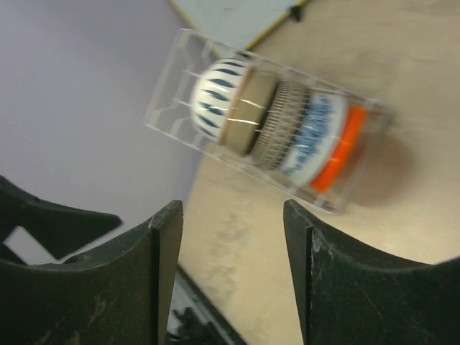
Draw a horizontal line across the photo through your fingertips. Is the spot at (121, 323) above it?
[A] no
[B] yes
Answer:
A
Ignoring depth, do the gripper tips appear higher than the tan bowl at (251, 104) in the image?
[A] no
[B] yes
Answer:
A
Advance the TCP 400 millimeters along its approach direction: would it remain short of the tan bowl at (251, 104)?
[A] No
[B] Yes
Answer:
A
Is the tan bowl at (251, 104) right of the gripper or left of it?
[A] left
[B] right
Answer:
B
